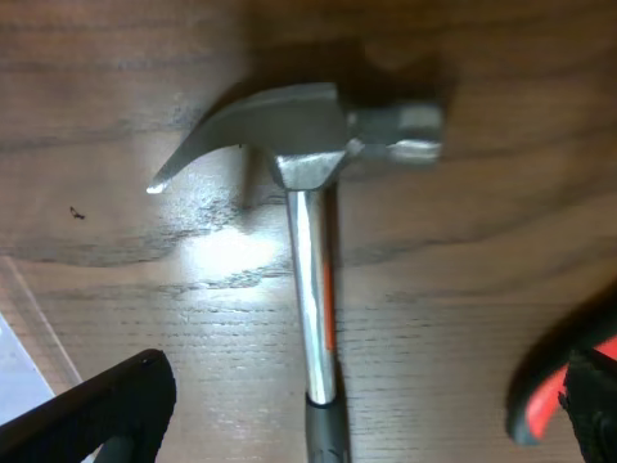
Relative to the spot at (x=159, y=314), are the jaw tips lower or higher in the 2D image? Lower
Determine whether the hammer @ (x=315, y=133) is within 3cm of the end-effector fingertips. No
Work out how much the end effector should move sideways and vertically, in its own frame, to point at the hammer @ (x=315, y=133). 1.0cm to the left, 5.3cm up
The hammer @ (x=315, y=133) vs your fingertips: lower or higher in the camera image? Higher
